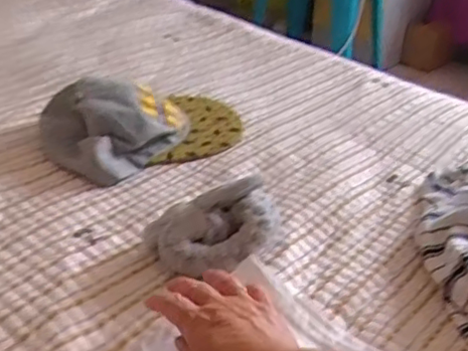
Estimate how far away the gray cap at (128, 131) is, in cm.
79.0
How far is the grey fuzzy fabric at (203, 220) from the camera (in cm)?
59.1
